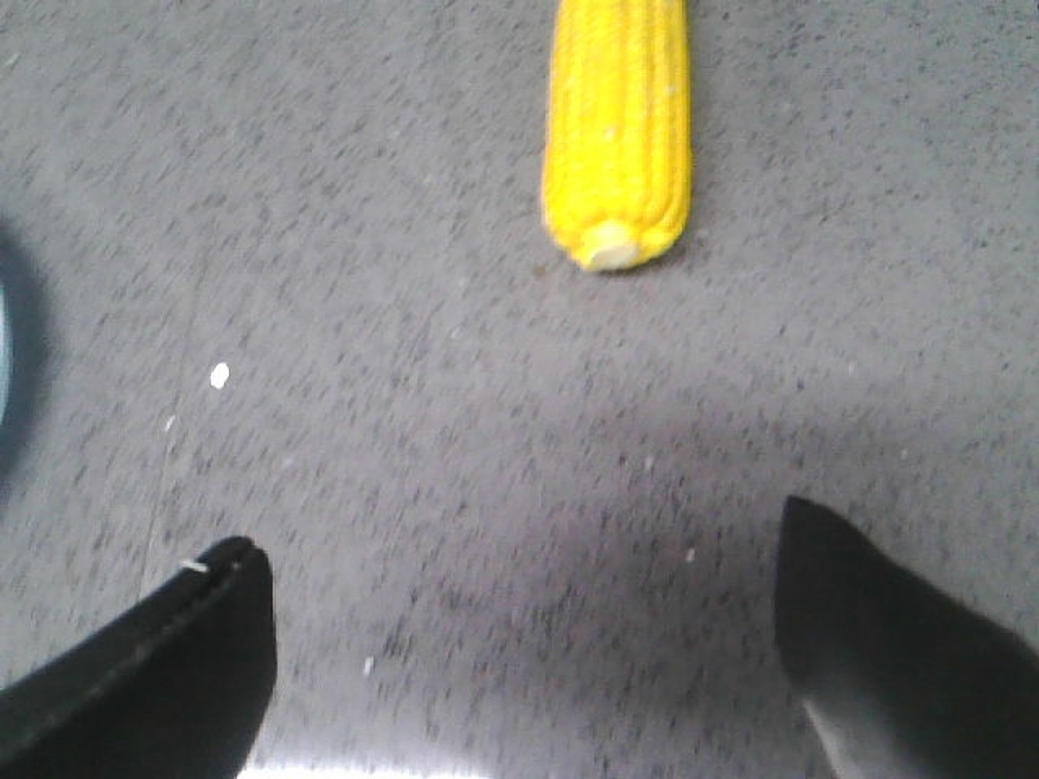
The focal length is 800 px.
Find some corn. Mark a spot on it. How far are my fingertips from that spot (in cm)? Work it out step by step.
Where the fingertips would meet: at (534, 590), depth ≈ 11.7 cm
Corn: at (619, 150), depth ≈ 25.7 cm
Forward = object depth − fingertip depth = 25.7 − 11.7 = 14.0 cm
Right of the fingertips ≈ 3.1 cm
Down from the fingertips ≈ -10.3 cm
Straight-line distance = √(forward² + right² + down²) = √(14.0² + 3.1² + (-10.3)²) = 17.7 cm
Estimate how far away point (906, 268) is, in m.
0.29
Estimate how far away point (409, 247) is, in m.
0.30
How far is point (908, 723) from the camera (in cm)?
8.4
